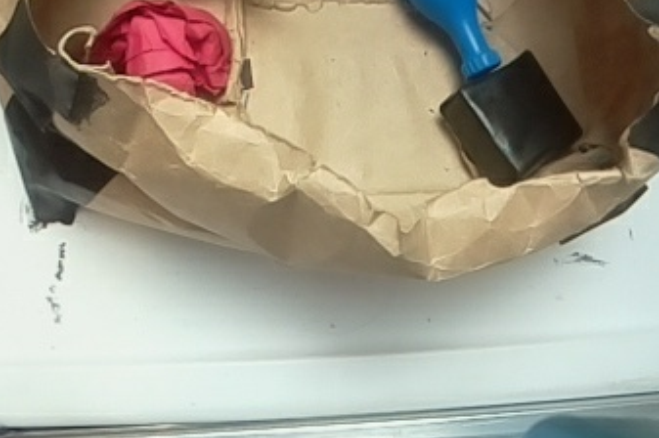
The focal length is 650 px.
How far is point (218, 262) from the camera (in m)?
0.290
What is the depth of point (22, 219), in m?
0.294
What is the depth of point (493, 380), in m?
0.283
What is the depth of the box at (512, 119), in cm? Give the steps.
True span ≈ 4.7 cm
Edges: (464, 151), (556, 92)
Span in pixels = √((556 - 464)² + (151 - 92)²) = 109 px
Distance from the camera = focal length · true span / span in pixels = 650 · 4.7 / 109 = 28.0 cm
